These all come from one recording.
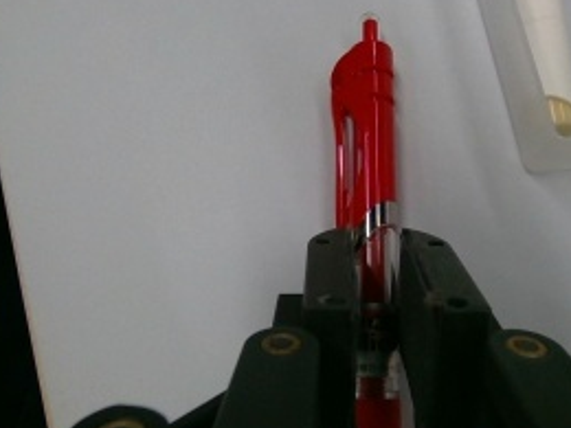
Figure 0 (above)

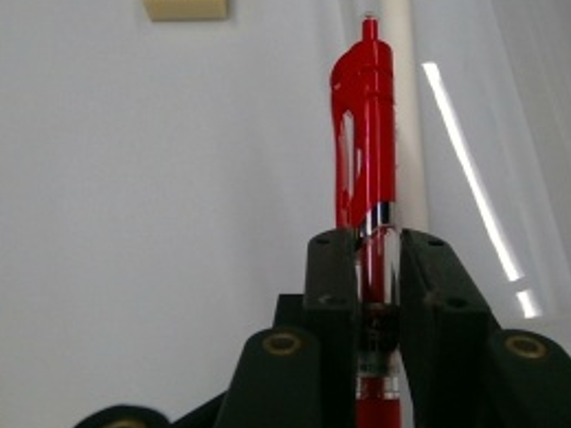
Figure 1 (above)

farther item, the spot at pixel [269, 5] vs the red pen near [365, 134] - the spot at pixel [269, 5]
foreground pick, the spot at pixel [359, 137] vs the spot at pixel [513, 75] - the spot at pixel [359, 137]
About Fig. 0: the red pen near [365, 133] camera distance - 95 millimetres
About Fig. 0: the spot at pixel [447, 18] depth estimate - 133 millimetres
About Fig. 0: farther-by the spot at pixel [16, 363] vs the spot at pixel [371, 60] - 132 millimetres
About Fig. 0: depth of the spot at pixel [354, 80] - 99 millimetres
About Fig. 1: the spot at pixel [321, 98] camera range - 192 millimetres
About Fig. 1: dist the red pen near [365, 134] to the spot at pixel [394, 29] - 113 millimetres
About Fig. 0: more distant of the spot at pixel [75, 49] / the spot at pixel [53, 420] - the spot at pixel [75, 49]
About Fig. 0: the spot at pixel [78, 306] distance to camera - 121 millimetres
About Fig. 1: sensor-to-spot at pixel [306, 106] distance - 191 millimetres
